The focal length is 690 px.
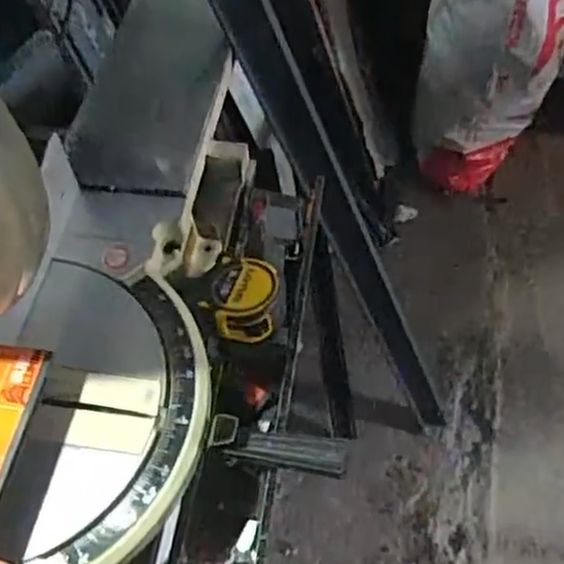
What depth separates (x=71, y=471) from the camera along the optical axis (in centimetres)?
51.2

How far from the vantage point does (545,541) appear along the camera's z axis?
1363 mm

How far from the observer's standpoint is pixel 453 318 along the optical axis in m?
1.598

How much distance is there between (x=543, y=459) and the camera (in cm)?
146.6

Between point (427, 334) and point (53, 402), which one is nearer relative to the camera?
point (53, 402)

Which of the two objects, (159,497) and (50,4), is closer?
(159,497)

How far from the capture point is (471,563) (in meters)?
1.315

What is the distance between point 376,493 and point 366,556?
0.128m

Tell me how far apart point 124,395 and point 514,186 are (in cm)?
163.1

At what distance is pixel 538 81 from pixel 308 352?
0.830 meters

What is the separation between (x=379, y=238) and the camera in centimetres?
176.2

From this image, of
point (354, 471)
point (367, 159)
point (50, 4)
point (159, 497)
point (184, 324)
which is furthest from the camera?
point (367, 159)

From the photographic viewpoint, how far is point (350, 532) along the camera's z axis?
1339 millimetres

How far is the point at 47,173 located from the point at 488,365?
116.0 centimetres

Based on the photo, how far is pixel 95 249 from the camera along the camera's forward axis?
63.8 centimetres

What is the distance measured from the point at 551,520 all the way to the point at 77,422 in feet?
3.832

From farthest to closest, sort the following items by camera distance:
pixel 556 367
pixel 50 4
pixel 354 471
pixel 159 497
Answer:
pixel 556 367
pixel 354 471
pixel 50 4
pixel 159 497

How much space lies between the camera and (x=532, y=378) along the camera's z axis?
154.7cm

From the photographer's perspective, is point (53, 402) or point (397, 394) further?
point (397, 394)

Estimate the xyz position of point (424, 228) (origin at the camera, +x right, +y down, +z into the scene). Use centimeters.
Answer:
(35.9, -13.4, 178.5)

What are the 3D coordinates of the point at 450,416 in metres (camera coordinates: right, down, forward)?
(0.357, 0.288, 1.486)

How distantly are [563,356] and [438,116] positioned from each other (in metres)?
0.636

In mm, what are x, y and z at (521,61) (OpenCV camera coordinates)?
(532, -490, 1595)
